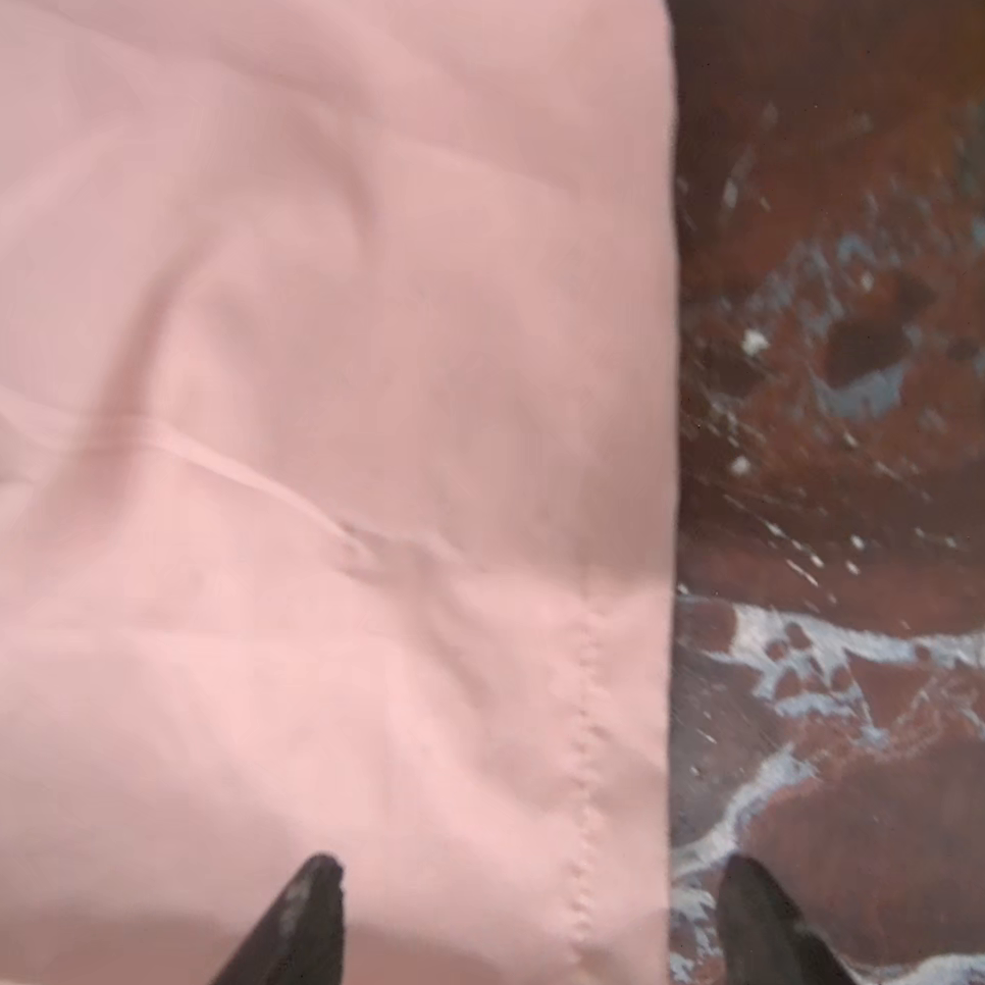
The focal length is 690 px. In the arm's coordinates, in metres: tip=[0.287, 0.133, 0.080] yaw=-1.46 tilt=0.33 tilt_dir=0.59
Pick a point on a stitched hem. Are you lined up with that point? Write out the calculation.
Stitched hem: at (586, 726)
Going straight down, the gripper lands at: (562, 669)
Error right in the image ≈ 0.006 m
Error up in the image ≈ -0.014 m
Image right, in the arm's axes = (cos(yaw), sin(yaw)) = (cos(-1.46), sin(-1.46)) = (0.111, -0.994)
Image up, in the arm's axes = (-sin(yaw), cos(yaw)) = (0.994, 0.111)
Move = error right * image right + error up * image up = 0.006 * (0.111, -0.994) + (-0.014) * (0.994, 0.111) = (-0.013, -0.008) m
Target = tip + move = (0.287, 0.133) + (-0.013, -0.008) = (0.274, 0.125) m
Distance to move = sqrt((-0.013)^2 + (-0.008)^2) = 0.015 m
Lined up (within 0.02 m)? 0.015 < 0.02, so yes
